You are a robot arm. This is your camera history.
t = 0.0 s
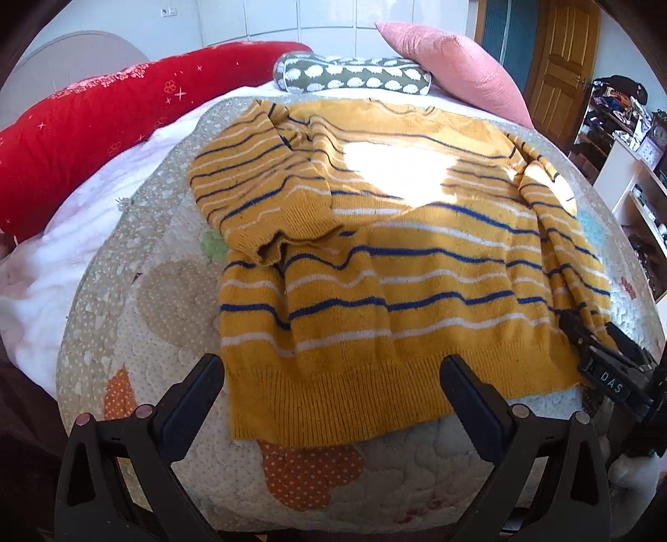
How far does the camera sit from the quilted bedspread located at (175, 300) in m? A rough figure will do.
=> Approximately 0.17 metres.
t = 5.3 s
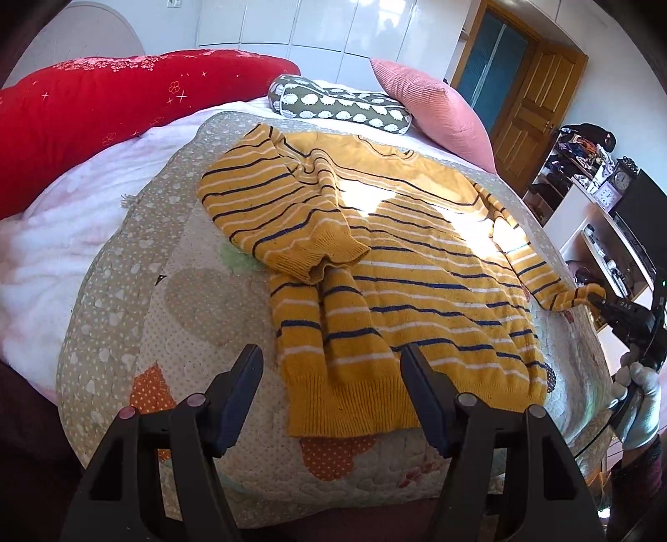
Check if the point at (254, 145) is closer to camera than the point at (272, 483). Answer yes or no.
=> No.
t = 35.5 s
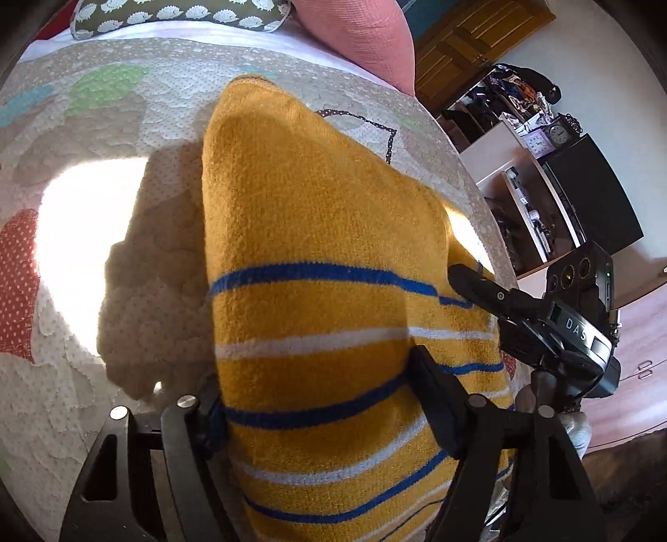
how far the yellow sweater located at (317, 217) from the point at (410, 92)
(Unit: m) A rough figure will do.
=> Approximately 0.59 metres.
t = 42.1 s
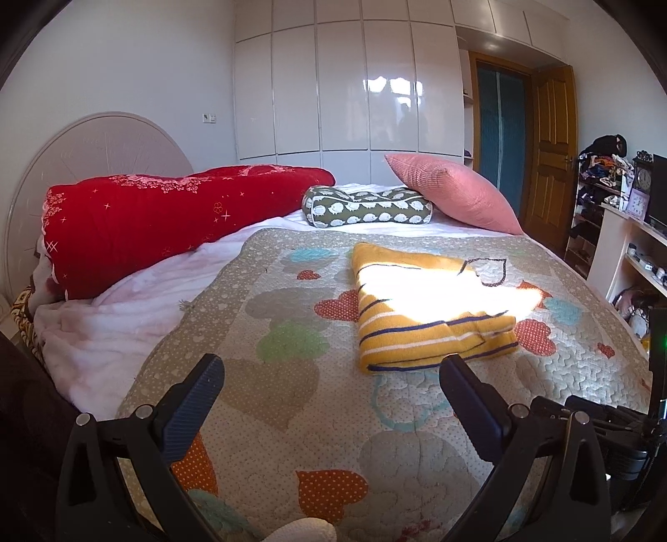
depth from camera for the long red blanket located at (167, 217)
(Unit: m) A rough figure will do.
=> Approximately 0.55 metres.
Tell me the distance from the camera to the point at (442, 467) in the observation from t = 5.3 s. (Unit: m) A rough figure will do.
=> Approximately 0.16 metres.
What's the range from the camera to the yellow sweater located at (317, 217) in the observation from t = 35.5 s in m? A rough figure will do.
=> Approximately 0.08 metres.
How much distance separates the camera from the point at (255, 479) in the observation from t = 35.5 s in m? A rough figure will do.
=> Approximately 0.06 metres.
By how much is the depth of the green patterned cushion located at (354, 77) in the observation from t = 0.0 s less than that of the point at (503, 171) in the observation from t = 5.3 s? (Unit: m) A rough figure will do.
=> 1.74 metres.
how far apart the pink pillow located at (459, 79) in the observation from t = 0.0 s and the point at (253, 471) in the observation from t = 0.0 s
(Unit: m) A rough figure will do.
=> Approximately 0.74 metres.
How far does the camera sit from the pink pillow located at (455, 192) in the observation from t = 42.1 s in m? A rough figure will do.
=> Approximately 0.60 metres.
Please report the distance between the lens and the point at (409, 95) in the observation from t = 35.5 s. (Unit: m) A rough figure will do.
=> Approximately 0.47 metres.
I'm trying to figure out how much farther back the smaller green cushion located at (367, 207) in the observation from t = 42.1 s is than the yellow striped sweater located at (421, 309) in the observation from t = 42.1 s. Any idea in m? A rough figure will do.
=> Approximately 0.45 metres.
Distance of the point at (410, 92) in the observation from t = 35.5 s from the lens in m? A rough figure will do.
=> Approximately 0.46 metres.
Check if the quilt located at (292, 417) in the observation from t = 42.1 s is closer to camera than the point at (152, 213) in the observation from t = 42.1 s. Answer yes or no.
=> Yes.
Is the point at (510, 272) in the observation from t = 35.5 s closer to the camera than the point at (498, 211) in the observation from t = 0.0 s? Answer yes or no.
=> No.
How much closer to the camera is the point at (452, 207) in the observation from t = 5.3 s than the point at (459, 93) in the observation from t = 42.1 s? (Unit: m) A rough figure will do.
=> 1.13 metres.
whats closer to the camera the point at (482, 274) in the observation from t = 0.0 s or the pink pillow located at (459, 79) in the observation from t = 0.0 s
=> The point at (482, 274) in the observation from t = 0.0 s.
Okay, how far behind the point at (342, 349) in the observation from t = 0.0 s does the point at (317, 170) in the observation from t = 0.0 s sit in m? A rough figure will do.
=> Approximately 0.09 metres.
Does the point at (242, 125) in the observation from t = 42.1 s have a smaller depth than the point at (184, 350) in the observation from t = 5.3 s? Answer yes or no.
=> No.
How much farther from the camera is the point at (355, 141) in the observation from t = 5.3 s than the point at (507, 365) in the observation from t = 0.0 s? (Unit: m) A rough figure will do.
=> 0.34 metres.
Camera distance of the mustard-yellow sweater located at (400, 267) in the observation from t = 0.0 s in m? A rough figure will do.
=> Approximately 0.17 metres.
